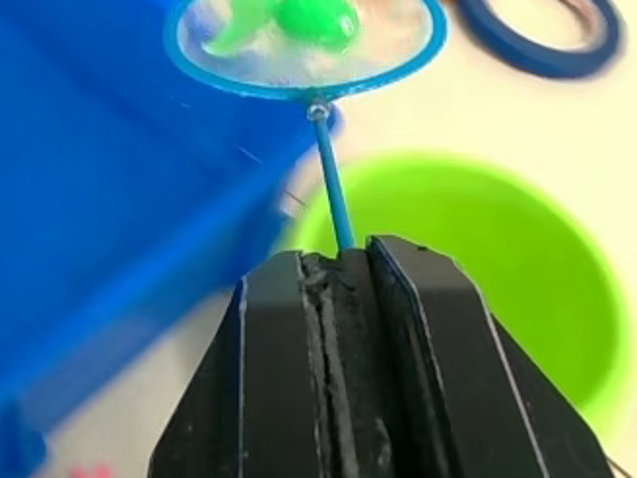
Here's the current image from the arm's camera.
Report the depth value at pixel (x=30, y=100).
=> 33.7 centimeters.
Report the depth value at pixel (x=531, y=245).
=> 28.3 centimeters.
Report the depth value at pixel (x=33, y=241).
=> 29.6 centimeters.
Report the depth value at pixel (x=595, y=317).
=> 26.0 centimeters.
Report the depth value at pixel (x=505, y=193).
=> 28.0 centimeters.
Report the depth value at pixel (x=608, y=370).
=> 23.9 centimeters.
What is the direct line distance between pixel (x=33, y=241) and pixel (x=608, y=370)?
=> 21.3 centimeters.
